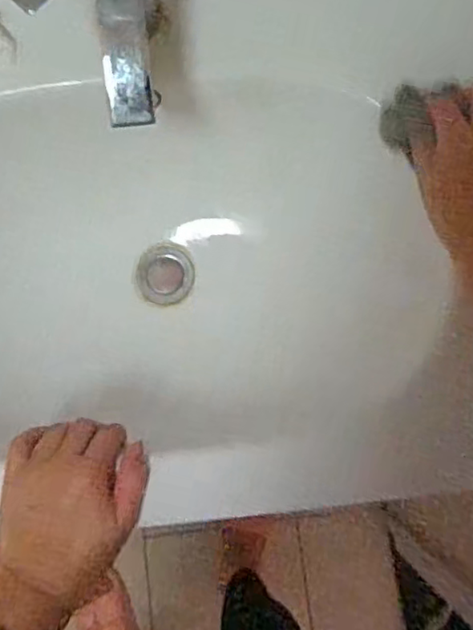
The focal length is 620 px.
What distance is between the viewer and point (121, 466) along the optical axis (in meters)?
0.484

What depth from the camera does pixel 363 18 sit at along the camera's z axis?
60.7 centimetres

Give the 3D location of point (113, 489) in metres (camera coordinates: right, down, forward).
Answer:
(-0.089, 0.118, 0.475)

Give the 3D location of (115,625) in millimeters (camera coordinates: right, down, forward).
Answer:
(-80, 195, 451)

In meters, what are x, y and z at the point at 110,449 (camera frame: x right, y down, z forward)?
(-0.095, 0.094, 0.488)

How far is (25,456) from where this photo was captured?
474 millimetres

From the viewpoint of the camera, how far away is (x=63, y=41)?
1.656ft

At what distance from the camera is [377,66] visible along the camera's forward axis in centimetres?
62.1

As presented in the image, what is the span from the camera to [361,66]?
2.047ft

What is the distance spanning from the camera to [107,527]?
0.467 meters

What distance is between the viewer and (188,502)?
518 mm

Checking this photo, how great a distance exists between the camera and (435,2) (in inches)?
23.12
